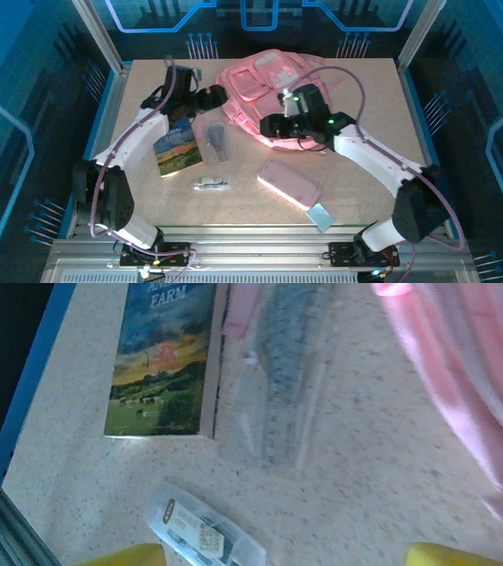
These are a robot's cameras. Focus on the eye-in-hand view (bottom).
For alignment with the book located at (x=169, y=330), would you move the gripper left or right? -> left
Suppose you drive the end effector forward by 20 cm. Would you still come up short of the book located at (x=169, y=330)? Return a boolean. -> true
